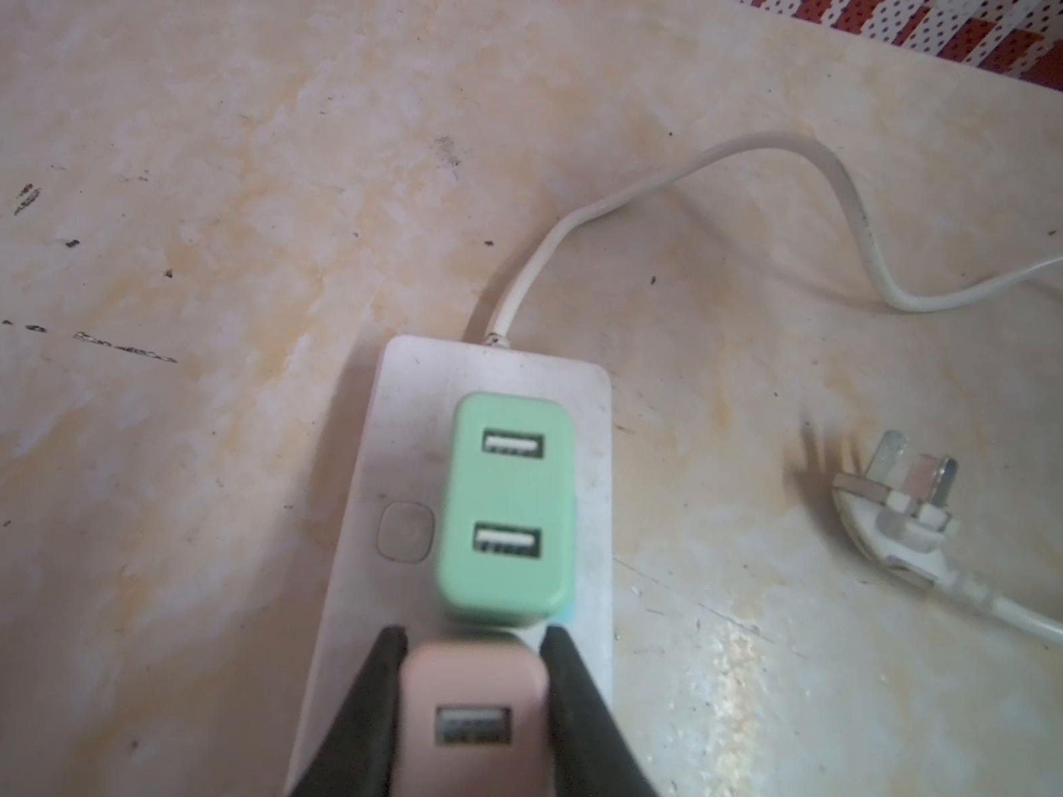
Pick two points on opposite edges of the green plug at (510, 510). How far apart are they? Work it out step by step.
Real size ~ 2.5 cm
Edges: (444, 506), (575, 514)
Size in the image = sqrt((575 - 444)**2 + (514 - 506)**2) = 131 px
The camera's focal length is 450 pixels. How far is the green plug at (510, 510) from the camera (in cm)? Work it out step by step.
Depth = focal length * real size / size in the image = 450 * 2.5 / 131 = 8.6 cm
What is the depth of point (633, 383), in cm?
18.4
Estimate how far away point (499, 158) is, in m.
0.229
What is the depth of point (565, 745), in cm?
6.9
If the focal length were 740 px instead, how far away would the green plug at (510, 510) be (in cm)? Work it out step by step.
Depth = focal length * real size / size in the image = 740 * 2.5 / 131 = 14.1 cm
